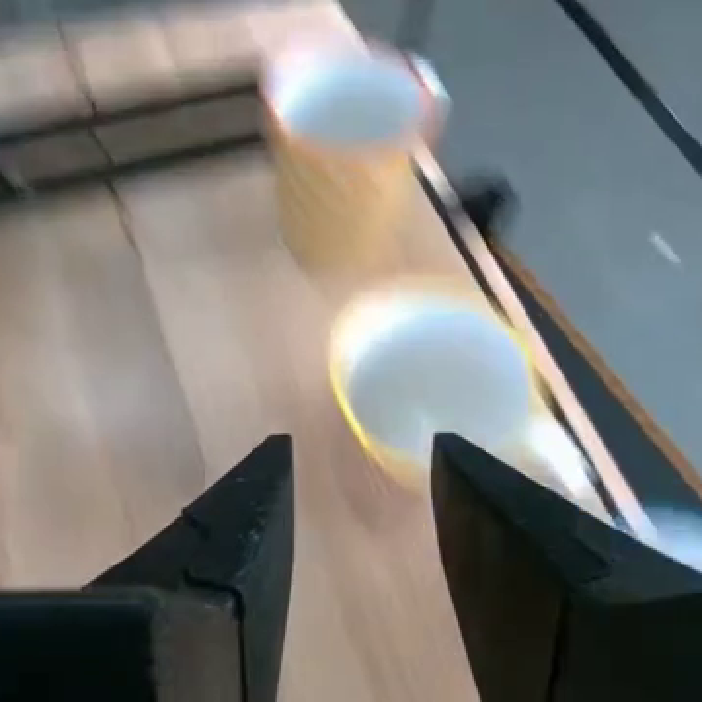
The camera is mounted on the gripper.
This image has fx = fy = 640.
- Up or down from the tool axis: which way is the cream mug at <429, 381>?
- down
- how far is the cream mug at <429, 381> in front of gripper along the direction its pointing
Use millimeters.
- 170 mm
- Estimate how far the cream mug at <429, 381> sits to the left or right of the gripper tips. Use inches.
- right: 1.7 in
